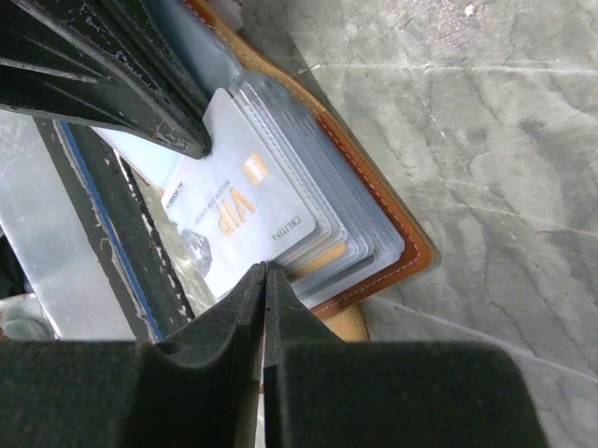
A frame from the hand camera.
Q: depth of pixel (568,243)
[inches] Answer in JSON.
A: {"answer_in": 4}
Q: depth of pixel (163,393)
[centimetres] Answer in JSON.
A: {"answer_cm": 4}
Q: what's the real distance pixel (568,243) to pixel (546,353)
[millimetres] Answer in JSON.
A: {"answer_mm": 34}
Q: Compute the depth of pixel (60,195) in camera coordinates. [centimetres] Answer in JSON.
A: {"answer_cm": 35}
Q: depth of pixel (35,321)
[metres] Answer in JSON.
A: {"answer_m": 0.92}
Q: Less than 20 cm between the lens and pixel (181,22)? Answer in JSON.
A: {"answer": true}
